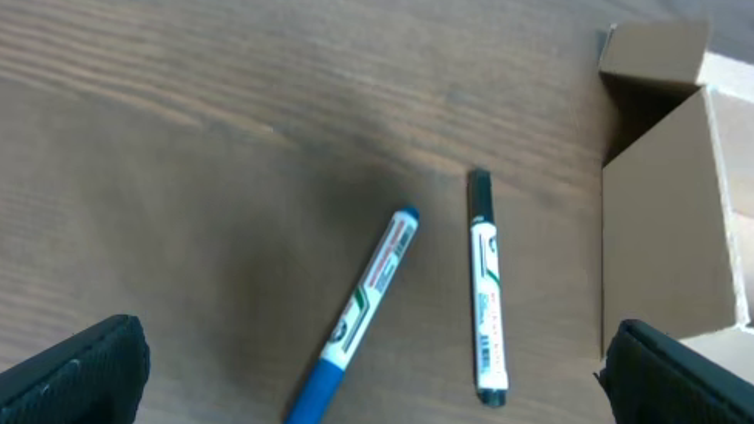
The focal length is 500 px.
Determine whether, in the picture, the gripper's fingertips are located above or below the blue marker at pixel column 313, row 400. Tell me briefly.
In the picture, the gripper's fingertips are above the blue marker at pixel column 313, row 400.
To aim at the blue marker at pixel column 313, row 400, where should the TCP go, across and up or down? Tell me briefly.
Slide 0.03 m left and 0.14 m down.
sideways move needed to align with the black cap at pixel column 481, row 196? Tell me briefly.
Just about 0.07 m right.
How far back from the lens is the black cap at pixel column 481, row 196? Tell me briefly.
Maybe 0.32 m.
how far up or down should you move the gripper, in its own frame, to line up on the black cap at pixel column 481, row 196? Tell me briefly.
Go 0.08 m down.
